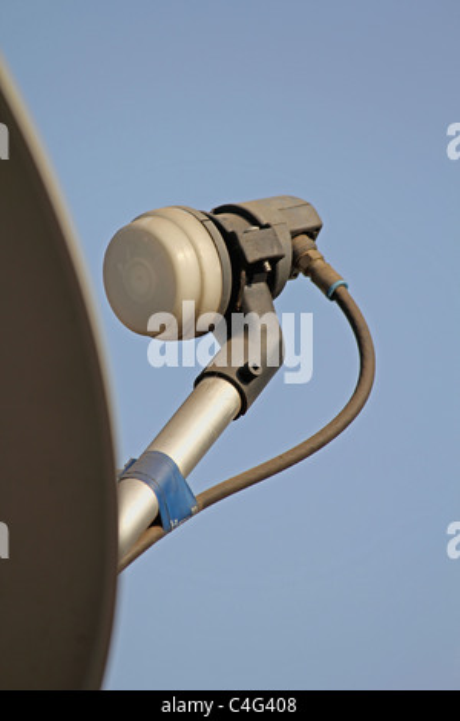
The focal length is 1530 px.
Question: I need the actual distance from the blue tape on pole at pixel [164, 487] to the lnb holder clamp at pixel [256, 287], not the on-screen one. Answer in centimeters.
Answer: ~13.7 cm

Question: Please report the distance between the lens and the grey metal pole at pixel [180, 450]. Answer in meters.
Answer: ~0.669 m

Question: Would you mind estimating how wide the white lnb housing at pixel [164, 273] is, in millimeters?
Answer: ~61 mm

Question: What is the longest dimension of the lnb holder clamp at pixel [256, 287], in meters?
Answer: ~0.107 m

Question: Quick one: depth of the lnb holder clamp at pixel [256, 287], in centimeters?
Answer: ~74.9 cm

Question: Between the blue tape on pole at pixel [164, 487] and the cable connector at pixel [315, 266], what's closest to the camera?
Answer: the blue tape on pole

